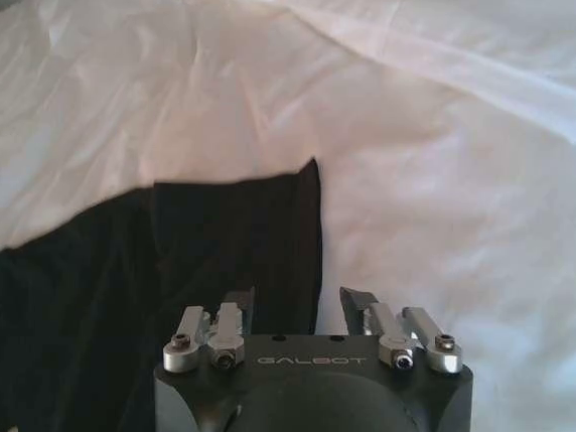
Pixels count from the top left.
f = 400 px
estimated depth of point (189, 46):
550 millimetres
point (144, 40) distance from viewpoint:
607 millimetres
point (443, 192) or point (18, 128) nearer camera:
point (443, 192)
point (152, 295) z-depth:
310 millimetres
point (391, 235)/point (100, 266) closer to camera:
point (391, 235)
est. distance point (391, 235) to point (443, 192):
45 millimetres
